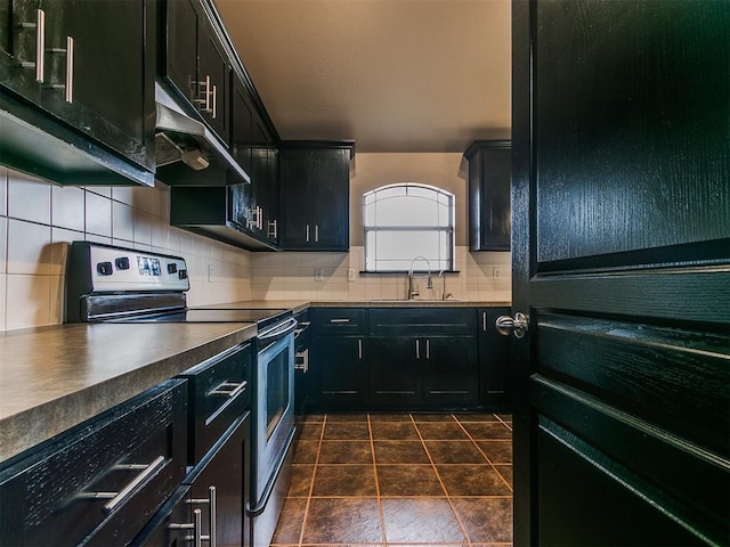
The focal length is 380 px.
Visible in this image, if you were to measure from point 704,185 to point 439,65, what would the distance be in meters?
2.12

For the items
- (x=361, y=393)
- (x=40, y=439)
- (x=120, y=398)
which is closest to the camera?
(x=40, y=439)

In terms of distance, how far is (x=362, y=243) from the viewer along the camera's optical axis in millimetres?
3646

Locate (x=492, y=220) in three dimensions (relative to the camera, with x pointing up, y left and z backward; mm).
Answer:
(464, -1112, -3307)

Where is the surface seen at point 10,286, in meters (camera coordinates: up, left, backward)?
(-0.04, 0.99, -1.06)

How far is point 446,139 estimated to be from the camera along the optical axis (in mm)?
3328

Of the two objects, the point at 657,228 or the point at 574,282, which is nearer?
the point at 657,228

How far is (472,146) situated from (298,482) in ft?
9.58

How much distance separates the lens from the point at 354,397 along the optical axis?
3.01m

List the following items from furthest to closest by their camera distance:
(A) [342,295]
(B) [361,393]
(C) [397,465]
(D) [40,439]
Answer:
1. (A) [342,295]
2. (B) [361,393]
3. (C) [397,465]
4. (D) [40,439]

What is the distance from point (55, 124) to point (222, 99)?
1.16m

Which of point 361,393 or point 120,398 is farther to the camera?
point 361,393

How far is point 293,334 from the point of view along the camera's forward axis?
6.89 ft

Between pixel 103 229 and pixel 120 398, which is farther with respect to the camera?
pixel 103 229

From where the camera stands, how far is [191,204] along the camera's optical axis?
1943mm

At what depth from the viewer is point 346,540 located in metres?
1.53

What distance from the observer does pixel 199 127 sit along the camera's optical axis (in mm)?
1239

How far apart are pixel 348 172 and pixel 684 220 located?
9.62 feet

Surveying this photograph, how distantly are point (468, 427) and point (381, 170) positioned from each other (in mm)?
2376

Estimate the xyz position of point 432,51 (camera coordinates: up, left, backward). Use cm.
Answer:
(126, -39, -215)

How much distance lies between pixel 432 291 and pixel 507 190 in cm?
110

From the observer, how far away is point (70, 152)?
95 cm

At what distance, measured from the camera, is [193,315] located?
5.24 ft
